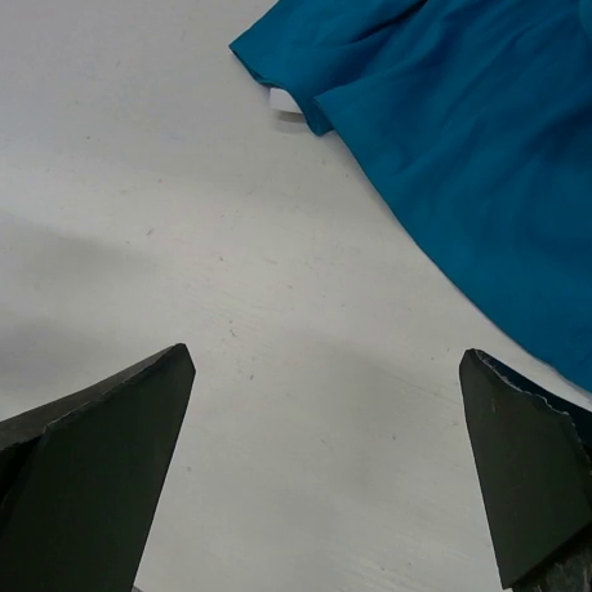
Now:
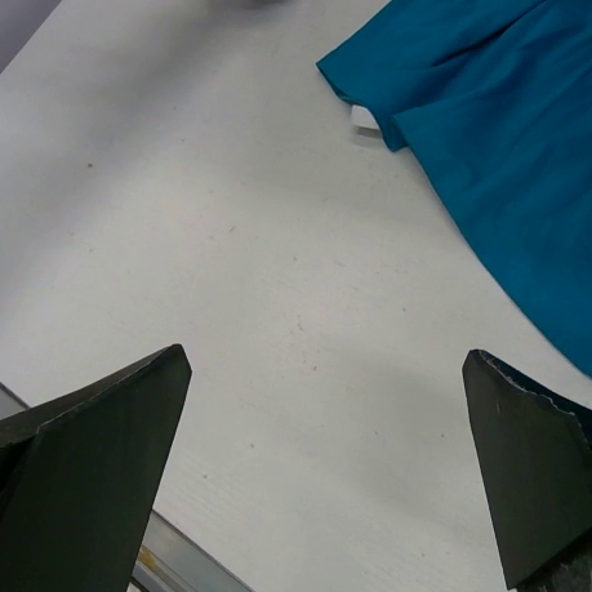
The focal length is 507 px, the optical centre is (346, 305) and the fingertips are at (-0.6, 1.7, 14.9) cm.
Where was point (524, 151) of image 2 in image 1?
[455, 127]
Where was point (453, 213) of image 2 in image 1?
[386, 198]
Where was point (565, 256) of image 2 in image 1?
[505, 234]
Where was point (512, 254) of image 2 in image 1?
[451, 237]
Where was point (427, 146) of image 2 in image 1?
[354, 128]
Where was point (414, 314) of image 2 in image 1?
[354, 309]
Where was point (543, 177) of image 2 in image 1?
[477, 153]
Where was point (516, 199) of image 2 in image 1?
[451, 178]
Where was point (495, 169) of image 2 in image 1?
[427, 148]
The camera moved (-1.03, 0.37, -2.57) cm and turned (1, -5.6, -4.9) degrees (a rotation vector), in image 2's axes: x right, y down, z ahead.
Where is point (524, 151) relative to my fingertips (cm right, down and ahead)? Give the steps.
Match in image 1: (455, 127)
Lens distortion: small
Corrected for the turn = (455, 127) rotated by (-1, 5.6, 4.9) degrees = (522, 144)
Shift in y = 144 - 151 = -7 px, too small to triangulate
Depth ≈ 34.8 cm
Right of the camera ≈ 12.3 cm
Down from the camera ≈ -10.7 cm
From the fingertips = (right, down, depth) - fingertips = (12.3, -10.7, 34.8) - (-0.6, 1.7, 14.9) = (12.9, -12.4, 19.9) cm
Between the fingers? no
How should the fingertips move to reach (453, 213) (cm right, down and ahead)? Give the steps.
Match in image 1: (386, 198)
Lens distortion: small
Corrected for the turn = (386, 198) rotated by (-1, 5.6, 4.9) degrees = (445, 212)
Shift in x = 445 - 453 = -8 px, too small to triangulate
Depth ≈ 34.7 cm
Right of the camera = (x - centre x) × depth / focal length = (453 - 346) × 34.7 / 507 = 7.3 cm
Down from the camera = (y - centre y) × depth / focal length = (213 - 305) × 34.7 / 507 = -6.3 cm
From the fingertips = (right, down, depth) - fingertips = (7.3, -6.3, 34.7) - (-0.6, 1.7, 14.9) = (7.9, -8.0, 19.8) cm
Between the fingers? no
